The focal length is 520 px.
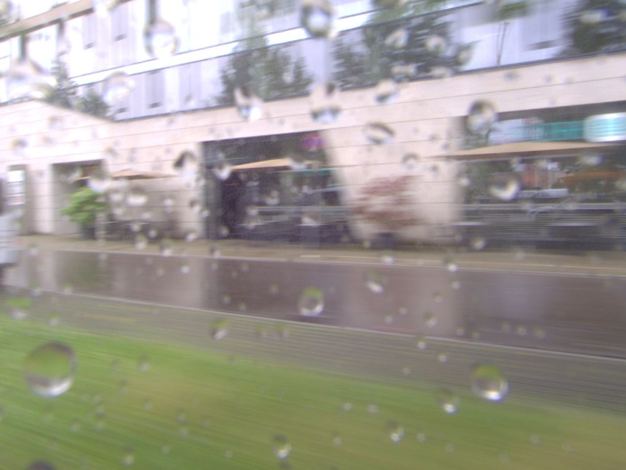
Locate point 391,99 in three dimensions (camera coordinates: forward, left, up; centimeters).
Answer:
(1626, -243, 409)

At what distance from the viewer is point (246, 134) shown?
61.9ft

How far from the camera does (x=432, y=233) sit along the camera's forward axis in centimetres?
1594

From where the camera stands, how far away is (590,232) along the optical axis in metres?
14.2

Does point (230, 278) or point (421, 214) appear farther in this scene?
point (421, 214)

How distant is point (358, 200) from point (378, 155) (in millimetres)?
2283

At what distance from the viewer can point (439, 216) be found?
1584 cm

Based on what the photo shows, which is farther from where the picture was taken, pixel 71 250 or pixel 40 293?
pixel 71 250

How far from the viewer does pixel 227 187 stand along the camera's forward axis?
20.4 meters

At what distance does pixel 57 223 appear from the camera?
24.8 m

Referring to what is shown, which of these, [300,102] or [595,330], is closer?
[595,330]

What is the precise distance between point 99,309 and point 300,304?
3226mm

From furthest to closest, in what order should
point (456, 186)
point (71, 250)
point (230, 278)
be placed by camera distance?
1. point (71, 250)
2. point (456, 186)
3. point (230, 278)

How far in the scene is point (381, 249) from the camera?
15.2 m

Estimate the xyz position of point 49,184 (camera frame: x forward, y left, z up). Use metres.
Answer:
(24.60, 13.06, 2.41)

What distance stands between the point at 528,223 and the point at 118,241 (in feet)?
49.0

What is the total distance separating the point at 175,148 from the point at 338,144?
7.31 m

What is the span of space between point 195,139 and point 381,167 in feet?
25.6

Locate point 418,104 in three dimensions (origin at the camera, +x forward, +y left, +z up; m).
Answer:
(15.90, -3.18, 3.84)

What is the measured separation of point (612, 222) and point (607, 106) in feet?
9.48

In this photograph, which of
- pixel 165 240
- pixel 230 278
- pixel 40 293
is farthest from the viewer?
pixel 165 240

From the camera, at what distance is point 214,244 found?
1842 centimetres

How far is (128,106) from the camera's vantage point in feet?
72.6
